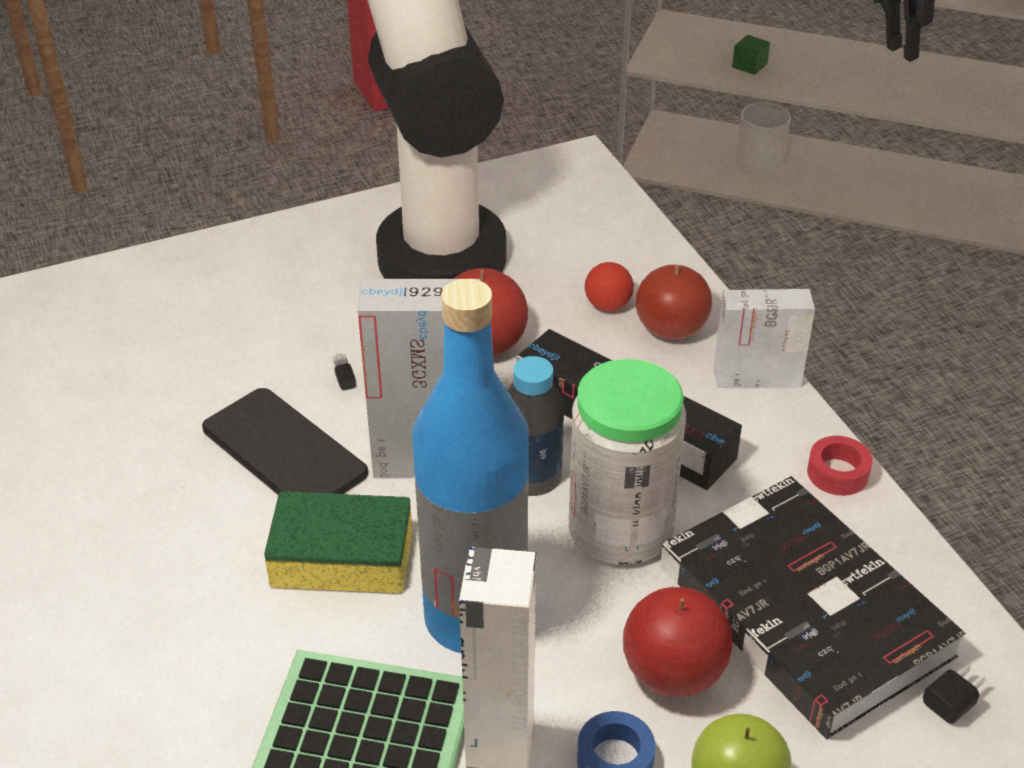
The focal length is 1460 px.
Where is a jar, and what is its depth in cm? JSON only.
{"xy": [625, 461], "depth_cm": 102.9}
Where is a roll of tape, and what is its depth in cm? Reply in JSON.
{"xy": [615, 730], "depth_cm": 98.9}
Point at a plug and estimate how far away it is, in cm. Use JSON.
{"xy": [344, 372], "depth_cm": 125.6}
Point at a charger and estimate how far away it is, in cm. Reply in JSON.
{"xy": [952, 695], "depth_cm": 100.0}
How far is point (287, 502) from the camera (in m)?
1.108
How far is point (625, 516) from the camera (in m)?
1.067
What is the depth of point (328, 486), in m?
1.161
